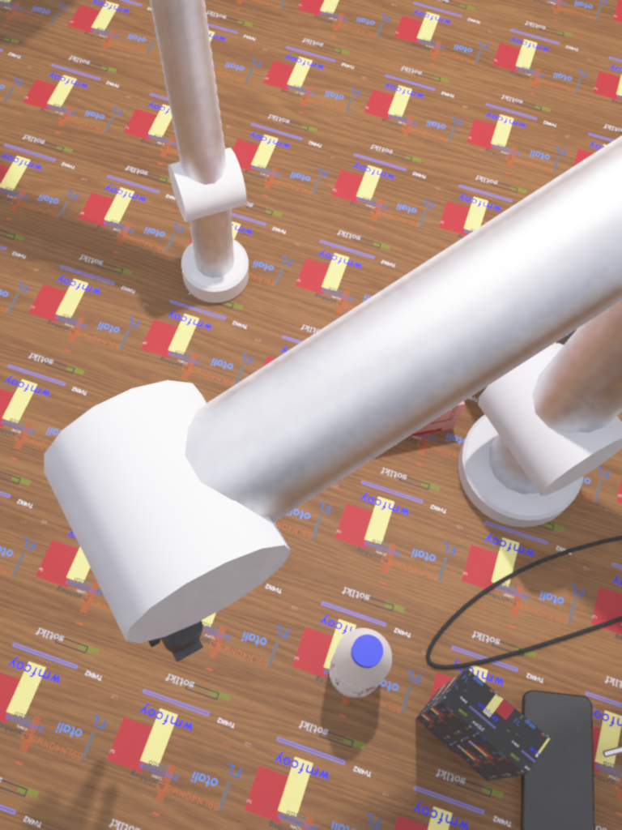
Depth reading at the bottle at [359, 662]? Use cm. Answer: 87.7
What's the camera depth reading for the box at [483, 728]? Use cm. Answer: 83.5
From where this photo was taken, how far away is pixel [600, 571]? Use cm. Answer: 106.3
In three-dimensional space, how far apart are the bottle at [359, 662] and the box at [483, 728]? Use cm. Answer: 12.6
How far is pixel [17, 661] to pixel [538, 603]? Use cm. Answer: 57.6
